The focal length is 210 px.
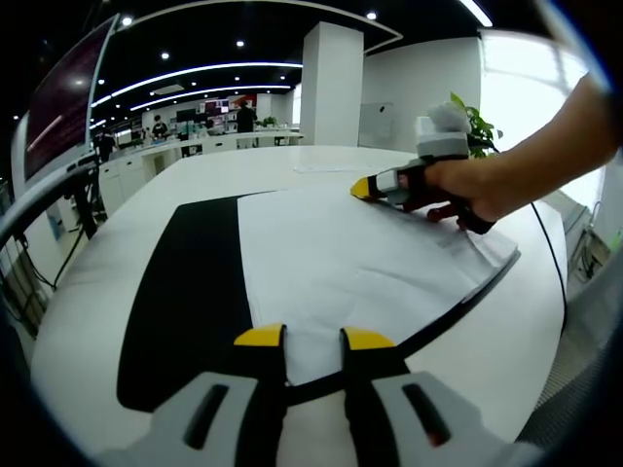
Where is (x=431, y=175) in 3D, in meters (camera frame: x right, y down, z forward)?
(0.128, -0.063, 0.191)

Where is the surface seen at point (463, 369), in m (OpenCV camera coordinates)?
(0.100, 0.091, 0.085)

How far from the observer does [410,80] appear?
220.1cm

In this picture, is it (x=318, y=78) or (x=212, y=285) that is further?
(x=318, y=78)

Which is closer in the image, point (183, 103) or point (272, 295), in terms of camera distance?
point (272, 295)

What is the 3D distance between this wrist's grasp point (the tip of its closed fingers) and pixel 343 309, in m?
0.026

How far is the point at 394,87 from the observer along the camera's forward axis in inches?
98.34

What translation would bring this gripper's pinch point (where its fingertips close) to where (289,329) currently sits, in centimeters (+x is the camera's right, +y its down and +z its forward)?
(-1.9, 0.3, 0.5)

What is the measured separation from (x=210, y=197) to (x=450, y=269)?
1.187 feet

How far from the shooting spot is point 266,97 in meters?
5.728

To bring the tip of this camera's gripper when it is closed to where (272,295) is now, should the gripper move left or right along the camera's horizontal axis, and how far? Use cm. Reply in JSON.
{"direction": "left", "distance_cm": 3.5}

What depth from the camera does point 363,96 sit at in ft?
10.408

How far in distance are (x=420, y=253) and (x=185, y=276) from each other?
0.225 metres

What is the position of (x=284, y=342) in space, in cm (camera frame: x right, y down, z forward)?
(-1.6, 6.1, 10.2)

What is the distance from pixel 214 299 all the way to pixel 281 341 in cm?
7.4

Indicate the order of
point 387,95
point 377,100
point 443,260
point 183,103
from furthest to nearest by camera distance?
point 183,103 → point 377,100 → point 387,95 → point 443,260

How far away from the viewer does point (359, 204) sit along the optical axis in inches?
11.34

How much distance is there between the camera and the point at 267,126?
4.731 meters

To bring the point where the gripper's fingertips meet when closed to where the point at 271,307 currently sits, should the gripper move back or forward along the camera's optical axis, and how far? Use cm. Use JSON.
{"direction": "forward", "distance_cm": 1.9}

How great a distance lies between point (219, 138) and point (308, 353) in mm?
2329

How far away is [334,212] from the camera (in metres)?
0.265

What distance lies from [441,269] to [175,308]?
23.1 cm

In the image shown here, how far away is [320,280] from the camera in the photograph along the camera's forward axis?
160 mm

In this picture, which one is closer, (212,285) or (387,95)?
(212,285)

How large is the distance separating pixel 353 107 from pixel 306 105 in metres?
0.699

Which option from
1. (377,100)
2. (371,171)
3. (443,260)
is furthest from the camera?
(377,100)

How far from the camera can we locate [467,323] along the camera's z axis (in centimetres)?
11.8
